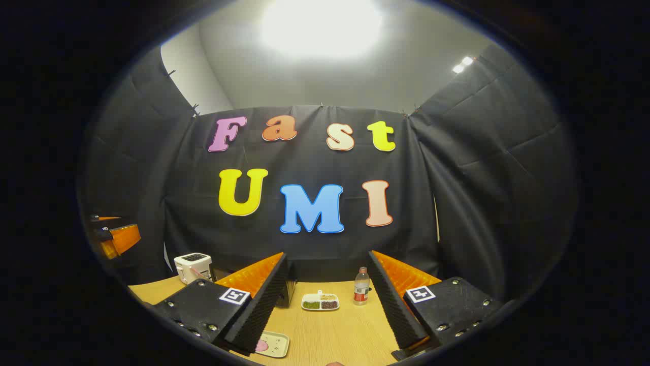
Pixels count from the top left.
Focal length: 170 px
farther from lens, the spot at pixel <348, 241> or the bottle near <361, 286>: The spot at pixel <348, 241>.
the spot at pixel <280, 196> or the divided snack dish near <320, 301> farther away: The spot at pixel <280, 196>.
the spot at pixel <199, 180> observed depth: 851 millimetres.
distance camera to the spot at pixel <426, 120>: 969 millimetres.
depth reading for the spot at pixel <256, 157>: 939 millimetres.
